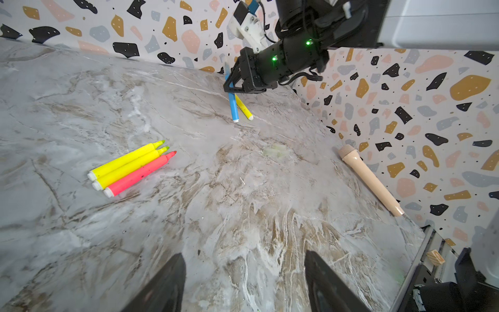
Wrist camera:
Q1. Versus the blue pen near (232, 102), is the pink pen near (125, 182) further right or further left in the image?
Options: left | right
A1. left

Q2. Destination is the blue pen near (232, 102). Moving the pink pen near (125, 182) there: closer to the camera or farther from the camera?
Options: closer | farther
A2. farther

